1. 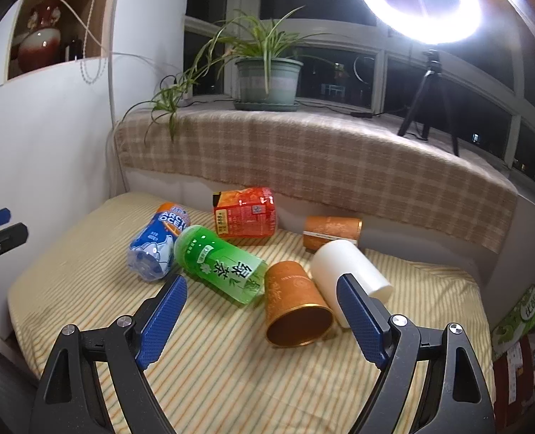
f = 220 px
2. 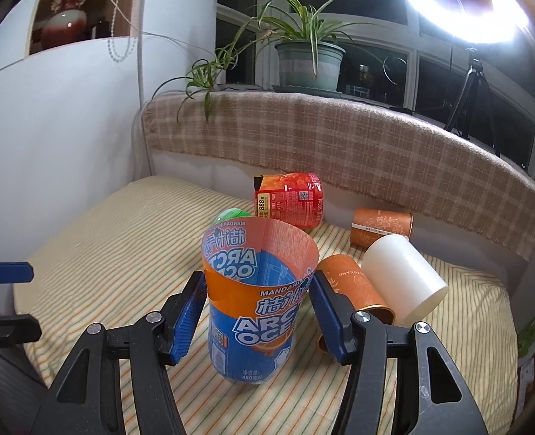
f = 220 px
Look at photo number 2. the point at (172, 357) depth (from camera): 6.0 centimetres
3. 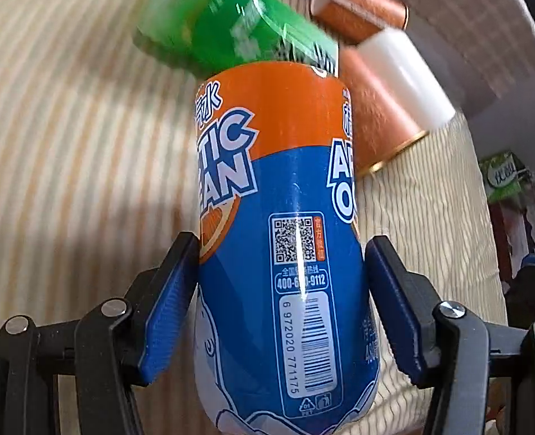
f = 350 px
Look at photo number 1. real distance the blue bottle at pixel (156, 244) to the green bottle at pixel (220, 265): 9.2 centimetres
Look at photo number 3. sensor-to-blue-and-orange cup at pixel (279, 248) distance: 9.9 centimetres
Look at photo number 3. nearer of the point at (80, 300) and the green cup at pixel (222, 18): the point at (80, 300)
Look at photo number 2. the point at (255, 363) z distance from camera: 10.9 centimetres
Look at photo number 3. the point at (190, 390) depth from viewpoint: 15.0 centimetres
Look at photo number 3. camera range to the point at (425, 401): 24.7 centimetres
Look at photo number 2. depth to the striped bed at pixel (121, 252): 26.0 centimetres
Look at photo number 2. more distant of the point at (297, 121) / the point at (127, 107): the point at (127, 107)
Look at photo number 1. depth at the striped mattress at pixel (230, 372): 17.9 centimetres
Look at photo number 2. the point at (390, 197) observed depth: 28.8 centimetres
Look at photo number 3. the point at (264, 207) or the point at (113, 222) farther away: the point at (113, 222)
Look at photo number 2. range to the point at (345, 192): 32.2 centimetres
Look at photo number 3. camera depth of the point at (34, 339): 7.0 centimetres
